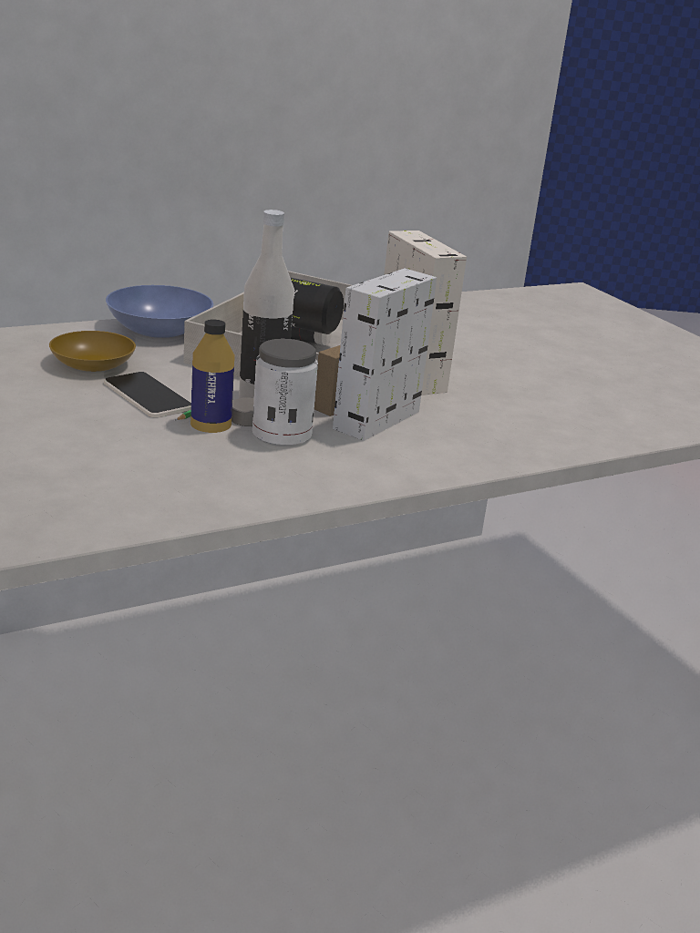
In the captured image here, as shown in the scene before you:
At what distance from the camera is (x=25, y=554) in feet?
4.142

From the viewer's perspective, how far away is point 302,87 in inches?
87.73

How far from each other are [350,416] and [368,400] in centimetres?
4.6

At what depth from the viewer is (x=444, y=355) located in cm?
179.9

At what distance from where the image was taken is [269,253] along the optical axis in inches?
63.53

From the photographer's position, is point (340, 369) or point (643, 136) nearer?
point (340, 369)

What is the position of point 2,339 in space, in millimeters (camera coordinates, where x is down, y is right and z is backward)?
(-218, -597, -1865)

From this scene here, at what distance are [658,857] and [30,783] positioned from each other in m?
1.184

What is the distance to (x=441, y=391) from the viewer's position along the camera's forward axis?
6.001 feet

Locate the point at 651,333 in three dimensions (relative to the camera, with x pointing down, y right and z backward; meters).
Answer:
(-0.275, 0.620, -2.235)

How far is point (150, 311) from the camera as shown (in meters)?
2.026

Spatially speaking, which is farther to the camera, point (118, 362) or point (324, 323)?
point (324, 323)

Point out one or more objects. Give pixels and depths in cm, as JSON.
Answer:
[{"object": "phone", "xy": [148, 394], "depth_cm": 168.9}, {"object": "bowl", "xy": [92, 350], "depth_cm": 183.7}]

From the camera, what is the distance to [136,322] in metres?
1.884

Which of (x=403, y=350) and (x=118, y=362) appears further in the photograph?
(x=118, y=362)

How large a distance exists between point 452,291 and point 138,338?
574mm

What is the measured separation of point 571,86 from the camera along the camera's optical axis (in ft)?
15.598

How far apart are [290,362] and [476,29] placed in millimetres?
1216
